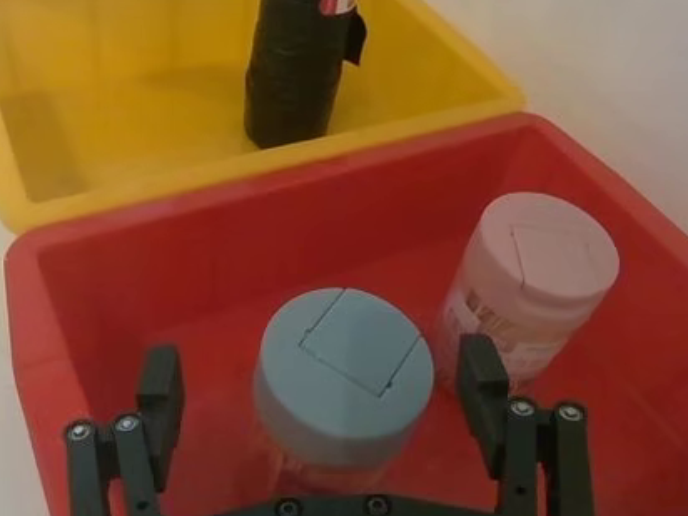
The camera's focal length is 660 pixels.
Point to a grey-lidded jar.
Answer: (346, 371)
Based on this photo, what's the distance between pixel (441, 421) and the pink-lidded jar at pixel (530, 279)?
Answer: Roughly 7.9 cm.
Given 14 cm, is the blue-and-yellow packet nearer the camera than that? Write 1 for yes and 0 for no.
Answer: Not in view.
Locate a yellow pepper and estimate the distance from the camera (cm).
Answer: Not in view.
